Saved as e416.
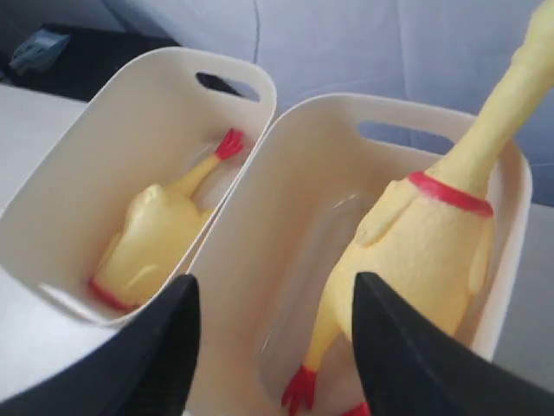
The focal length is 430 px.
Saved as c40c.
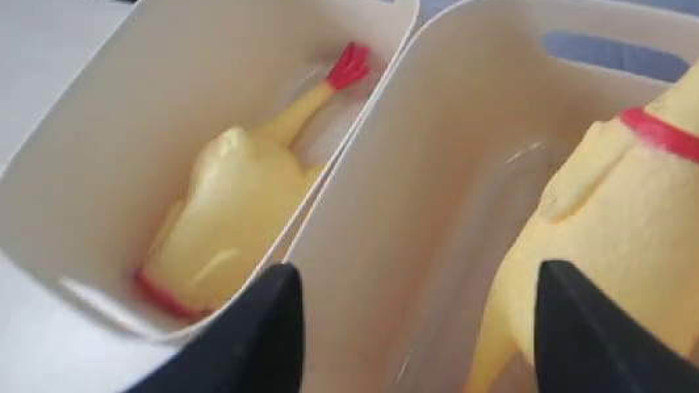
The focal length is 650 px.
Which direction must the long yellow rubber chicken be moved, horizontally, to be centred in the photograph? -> left
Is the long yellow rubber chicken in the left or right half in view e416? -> right
